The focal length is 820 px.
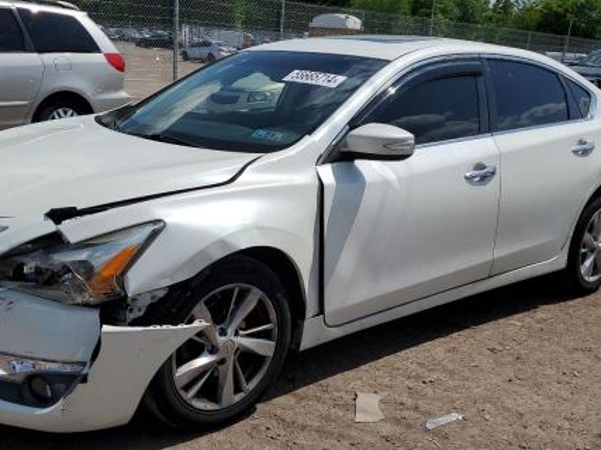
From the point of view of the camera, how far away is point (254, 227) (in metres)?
3.34

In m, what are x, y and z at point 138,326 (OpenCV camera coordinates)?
(-0.59, 0.37, 2.97)

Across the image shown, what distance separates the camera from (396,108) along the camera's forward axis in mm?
4120

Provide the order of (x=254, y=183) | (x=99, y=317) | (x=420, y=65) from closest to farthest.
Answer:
(x=99, y=317) → (x=254, y=183) → (x=420, y=65)

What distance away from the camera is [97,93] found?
916cm

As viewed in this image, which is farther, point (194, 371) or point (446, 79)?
point (446, 79)

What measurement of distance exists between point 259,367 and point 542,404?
143cm

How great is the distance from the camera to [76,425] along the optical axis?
2.98 m

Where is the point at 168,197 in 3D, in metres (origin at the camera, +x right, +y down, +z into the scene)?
(-0.52, -0.11, 3.20)

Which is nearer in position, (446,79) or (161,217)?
(161,217)

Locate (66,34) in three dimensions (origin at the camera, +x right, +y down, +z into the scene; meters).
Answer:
(-2.60, -2.12, 9.10)

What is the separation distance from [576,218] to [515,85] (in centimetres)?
96

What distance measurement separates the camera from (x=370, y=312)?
3987 millimetres

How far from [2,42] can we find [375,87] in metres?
5.97

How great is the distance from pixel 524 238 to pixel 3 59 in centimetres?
612

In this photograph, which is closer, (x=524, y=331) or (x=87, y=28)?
(x=524, y=331)

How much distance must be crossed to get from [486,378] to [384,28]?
1846 centimetres

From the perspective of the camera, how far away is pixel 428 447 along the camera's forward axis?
11.4 ft

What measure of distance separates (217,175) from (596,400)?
2.19 meters

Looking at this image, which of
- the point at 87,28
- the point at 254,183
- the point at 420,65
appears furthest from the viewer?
the point at 87,28

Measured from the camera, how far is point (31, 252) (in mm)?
2948

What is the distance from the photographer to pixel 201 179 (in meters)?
3.37

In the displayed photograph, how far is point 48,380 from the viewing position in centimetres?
290
